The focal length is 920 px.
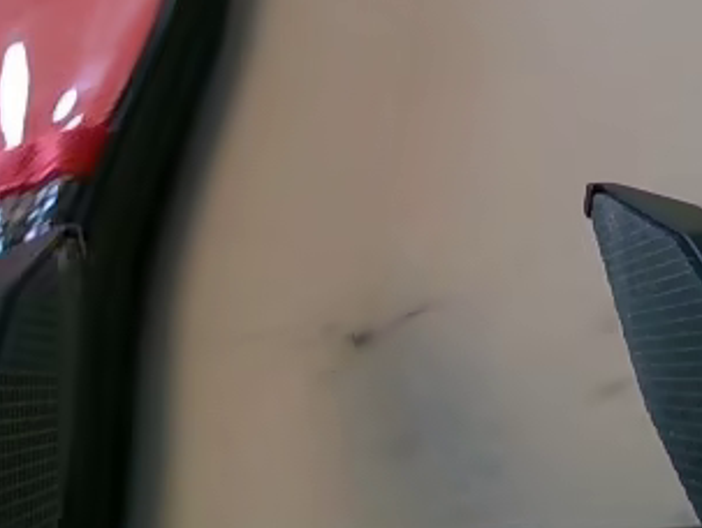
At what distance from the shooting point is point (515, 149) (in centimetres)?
19.3

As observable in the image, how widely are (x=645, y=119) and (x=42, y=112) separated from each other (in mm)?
137

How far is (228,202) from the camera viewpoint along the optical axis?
0.213 meters

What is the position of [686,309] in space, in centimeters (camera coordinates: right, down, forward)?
(3.8, 0.5, 10.4)

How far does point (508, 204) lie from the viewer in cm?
19.0

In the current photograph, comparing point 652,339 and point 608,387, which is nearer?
point 652,339

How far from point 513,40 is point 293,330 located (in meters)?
0.080

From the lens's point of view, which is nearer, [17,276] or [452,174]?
[17,276]

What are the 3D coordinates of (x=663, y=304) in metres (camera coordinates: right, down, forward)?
(0.038, 0.005, 0.112)

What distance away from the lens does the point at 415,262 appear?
19.3 cm

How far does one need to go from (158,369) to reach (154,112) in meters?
0.059

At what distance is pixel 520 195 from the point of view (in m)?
0.190

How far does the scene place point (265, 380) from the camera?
19.7cm

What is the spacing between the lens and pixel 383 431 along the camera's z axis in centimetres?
18.5

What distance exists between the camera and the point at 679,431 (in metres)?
0.109

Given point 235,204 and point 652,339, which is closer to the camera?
point 652,339

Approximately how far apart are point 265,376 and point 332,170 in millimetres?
48

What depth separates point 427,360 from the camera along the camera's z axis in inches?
7.33

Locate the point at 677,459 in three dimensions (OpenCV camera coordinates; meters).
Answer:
(0.039, 0.023, 0.110)

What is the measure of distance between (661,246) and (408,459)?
8.5cm

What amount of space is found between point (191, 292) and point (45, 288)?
0.326 ft
